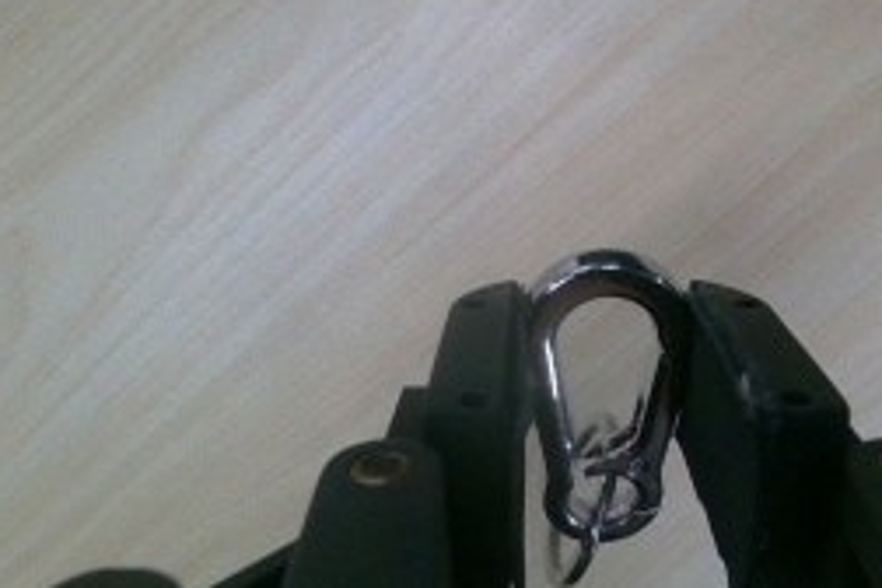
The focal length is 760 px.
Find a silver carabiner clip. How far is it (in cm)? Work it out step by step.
Position in the image: (596, 274)
Endpoints: (609, 250), (609, 540)
Span in the image = 540 - 250 = 290 px
Physical span ≈ 4.7 cm
Depth = focal length · physical span / span in the image = 760 · 4.7 / 290 = 12.3 cm
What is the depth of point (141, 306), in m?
0.183
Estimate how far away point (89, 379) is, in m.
0.184
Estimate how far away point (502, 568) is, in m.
0.077
